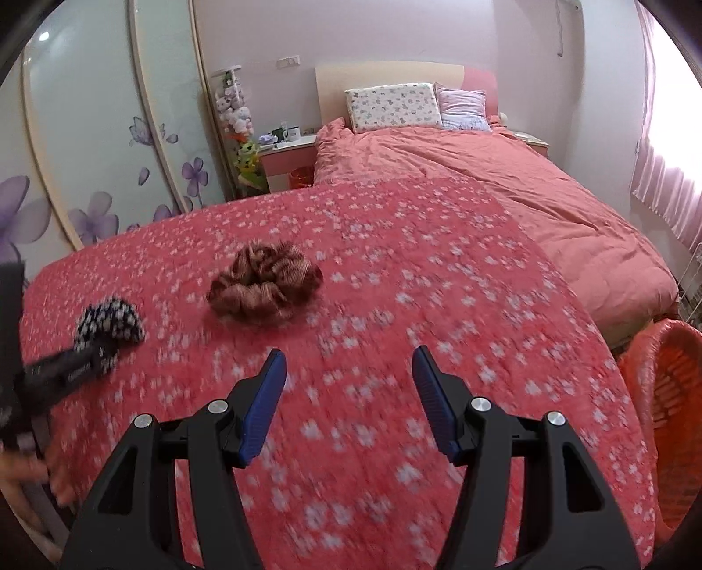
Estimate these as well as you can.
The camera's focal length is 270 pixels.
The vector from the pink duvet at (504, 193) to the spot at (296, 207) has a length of 35 inches.
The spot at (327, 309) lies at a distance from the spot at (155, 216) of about 58 inches.
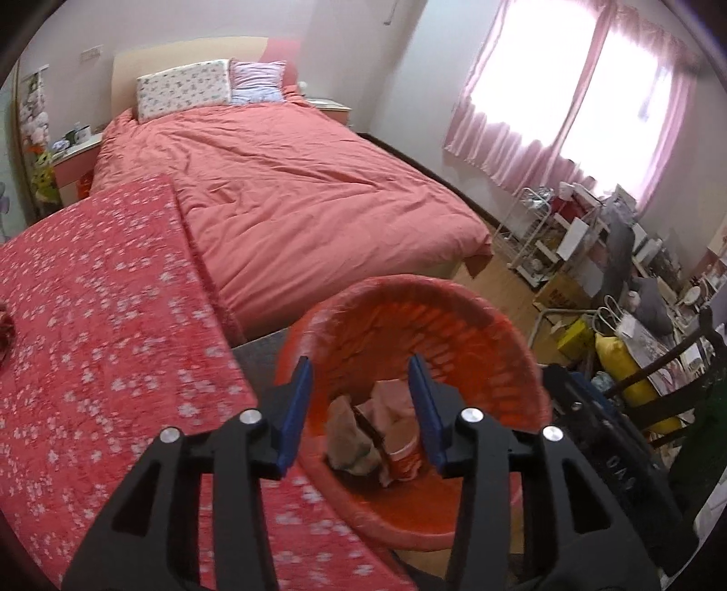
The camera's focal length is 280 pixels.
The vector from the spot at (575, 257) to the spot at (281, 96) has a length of 91 inches.
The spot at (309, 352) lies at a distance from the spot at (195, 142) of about 51 inches.
